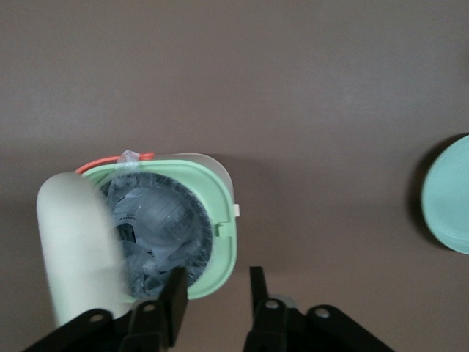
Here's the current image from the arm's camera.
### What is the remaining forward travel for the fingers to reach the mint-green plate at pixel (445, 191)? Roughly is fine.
29 cm.

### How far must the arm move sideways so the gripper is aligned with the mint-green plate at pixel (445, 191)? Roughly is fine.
34 cm to the right.

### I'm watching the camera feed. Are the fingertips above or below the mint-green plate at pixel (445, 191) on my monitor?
Below.

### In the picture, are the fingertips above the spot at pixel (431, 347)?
Yes.

